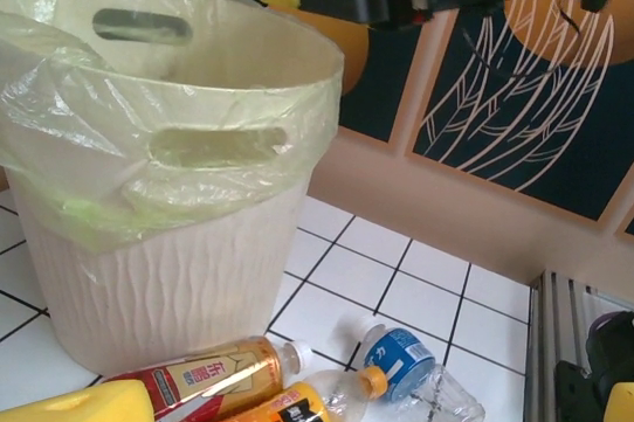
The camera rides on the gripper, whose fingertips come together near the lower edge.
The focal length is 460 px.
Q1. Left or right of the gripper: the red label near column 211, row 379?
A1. left

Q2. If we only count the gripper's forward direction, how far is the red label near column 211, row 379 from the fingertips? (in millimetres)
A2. 216 mm

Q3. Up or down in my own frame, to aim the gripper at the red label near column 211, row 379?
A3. down

